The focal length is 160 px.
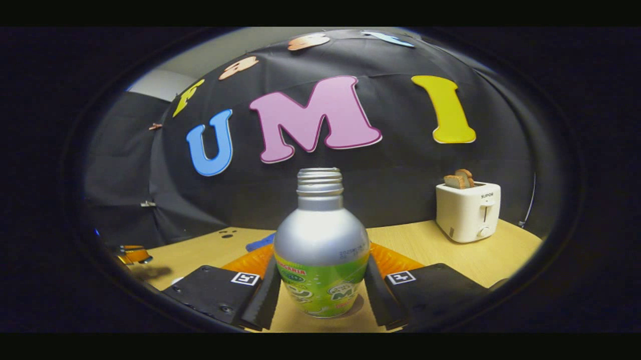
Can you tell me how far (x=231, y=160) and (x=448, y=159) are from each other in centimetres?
71.9

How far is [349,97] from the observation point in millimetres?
380

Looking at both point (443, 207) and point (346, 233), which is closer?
point (346, 233)

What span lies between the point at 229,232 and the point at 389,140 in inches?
29.12

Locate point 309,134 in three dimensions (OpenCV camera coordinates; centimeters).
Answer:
(-3.4, -16.2, 43.0)

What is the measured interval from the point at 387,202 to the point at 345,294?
395 mm

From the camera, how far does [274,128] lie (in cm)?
44.8

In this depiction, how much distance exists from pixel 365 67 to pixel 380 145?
0.294 m

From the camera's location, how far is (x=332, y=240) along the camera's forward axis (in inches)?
3.26

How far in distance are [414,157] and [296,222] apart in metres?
0.414

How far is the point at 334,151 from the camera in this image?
1.412ft

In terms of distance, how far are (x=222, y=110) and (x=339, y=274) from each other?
0.701 metres

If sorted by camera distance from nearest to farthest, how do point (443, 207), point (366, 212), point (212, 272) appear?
point (212, 272)
point (443, 207)
point (366, 212)

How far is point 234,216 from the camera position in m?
0.574

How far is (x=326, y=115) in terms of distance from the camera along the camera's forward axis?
406 millimetres

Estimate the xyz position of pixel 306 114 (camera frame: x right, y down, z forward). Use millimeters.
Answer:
(-45, -229, 418)

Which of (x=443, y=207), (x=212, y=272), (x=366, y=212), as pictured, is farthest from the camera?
(x=366, y=212)

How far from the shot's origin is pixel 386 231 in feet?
1.512

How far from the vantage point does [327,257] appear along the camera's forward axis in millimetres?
78

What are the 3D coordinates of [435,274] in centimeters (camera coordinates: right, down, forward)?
(6.7, 6.1, 6.0)

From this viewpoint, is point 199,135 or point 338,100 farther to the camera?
point 199,135

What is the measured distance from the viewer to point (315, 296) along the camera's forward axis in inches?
3.47

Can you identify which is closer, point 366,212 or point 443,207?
point 443,207
